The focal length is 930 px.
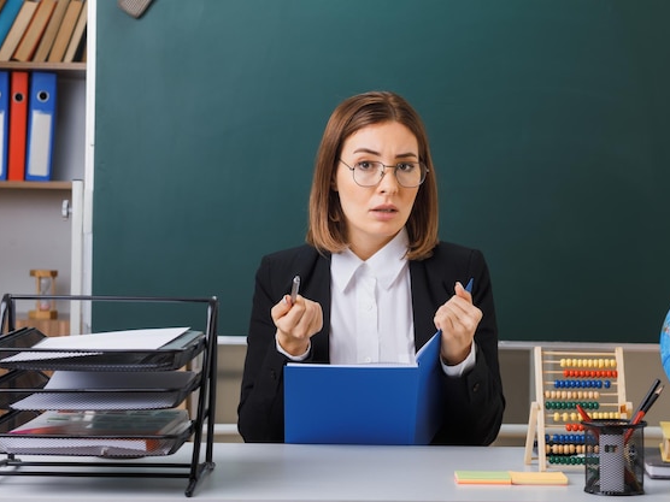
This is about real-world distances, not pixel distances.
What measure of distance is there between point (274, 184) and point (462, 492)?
1868 millimetres

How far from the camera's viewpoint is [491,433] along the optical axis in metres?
2.02

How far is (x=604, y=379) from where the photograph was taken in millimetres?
1615

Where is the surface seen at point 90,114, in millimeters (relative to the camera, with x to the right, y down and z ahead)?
(-808, -451, 3080)

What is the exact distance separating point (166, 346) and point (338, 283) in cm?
89

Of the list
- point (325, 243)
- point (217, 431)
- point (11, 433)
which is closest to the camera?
point (11, 433)

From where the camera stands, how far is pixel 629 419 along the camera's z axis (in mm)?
1468

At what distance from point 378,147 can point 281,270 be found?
0.38 meters

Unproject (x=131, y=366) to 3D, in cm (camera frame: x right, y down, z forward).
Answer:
(-28, 16, 130)

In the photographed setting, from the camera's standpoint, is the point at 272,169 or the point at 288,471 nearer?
the point at 288,471

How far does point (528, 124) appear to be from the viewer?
10.1 feet

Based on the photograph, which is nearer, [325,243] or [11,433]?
[11,433]

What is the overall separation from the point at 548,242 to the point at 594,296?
0.23 meters

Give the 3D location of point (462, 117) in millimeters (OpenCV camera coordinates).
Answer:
(419, -441, 3074)

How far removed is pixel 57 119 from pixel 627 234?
226 cm

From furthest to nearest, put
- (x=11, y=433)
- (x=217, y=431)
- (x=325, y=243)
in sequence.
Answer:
(x=217, y=431) → (x=325, y=243) → (x=11, y=433)

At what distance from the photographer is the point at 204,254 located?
3062 mm

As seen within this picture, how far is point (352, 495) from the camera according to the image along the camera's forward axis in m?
1.29

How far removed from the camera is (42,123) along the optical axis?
11.6 feet

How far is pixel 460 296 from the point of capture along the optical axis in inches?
67.4

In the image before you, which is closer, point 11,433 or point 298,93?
point 11,433

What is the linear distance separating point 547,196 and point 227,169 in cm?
106

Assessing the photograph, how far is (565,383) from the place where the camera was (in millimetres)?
1603
